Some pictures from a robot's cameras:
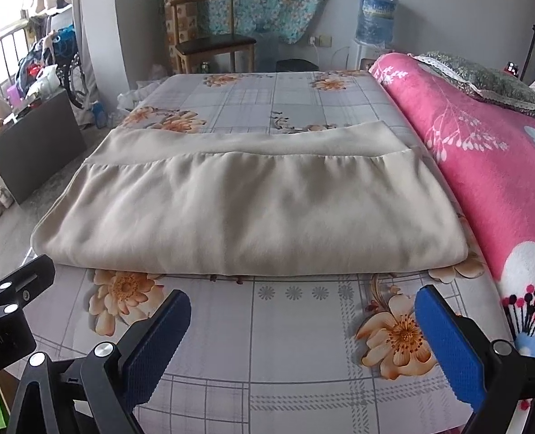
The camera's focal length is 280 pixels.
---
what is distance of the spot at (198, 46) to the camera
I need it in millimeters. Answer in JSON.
{"value_mm": 1252}

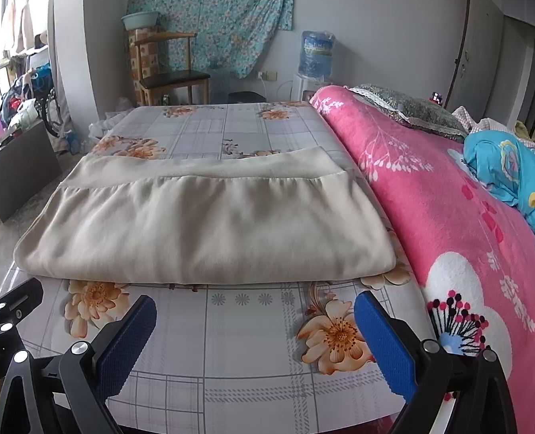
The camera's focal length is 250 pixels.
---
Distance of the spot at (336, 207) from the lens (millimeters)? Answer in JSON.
{"value_mm": 327}

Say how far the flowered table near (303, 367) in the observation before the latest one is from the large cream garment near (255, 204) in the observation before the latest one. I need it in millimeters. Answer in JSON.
{"value_mm": 158}

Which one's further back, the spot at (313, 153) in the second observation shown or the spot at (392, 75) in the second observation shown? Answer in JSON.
{"value": "spot at (392, 75) in the second observation shown"}

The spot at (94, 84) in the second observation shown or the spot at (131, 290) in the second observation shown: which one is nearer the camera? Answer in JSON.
{"value": "spot at (131, 290) in the second observation shown"}

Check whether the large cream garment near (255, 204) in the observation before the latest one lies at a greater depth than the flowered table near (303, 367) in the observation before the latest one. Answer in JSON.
{"value": true}

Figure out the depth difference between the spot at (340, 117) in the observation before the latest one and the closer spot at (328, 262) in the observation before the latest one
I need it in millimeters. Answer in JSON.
{"value_mm": 247}

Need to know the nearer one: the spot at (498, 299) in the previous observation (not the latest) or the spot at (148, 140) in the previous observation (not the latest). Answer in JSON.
{"value": "spot at (498, 299) in the previous observation (not the latest)"}

